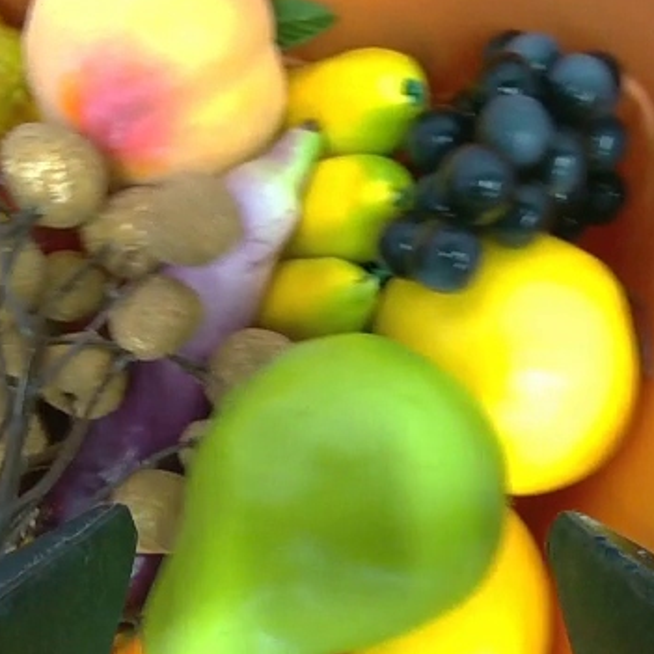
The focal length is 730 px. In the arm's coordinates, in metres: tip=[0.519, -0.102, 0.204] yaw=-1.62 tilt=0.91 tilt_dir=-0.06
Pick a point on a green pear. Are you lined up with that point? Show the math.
Green pear: pixel (345, 504)
Going straight down, the gripper lands at: (341, 531)
Error right in the image ≈ 0.001 m
Error up in the image ≈ 0.006 m
Image right, in the arm's axes = (cos(yaw), sin(yaw)) = (cos(-1.62), sin(-1.62)) = (-0.049, -0.999)
Image up, in the arm's axes = (-sin(yaw), cos(yaw)) = (0.999, -0.049)
Move = error right × image right + error up × image up = 0.001 × (-0.049, -0.999) + 0.006 × (0.999, -0.049) = (0.006, -0.001) m
New position = tip + move = (0.519, -0.102) + (0.006, -0.001) = (0.525, -0.103) m
Distance to move = √(0.006² + (-0.001)²) = 0.006 m
Lined up (within 0.02 m)? 0.006 < 0.02, so yes
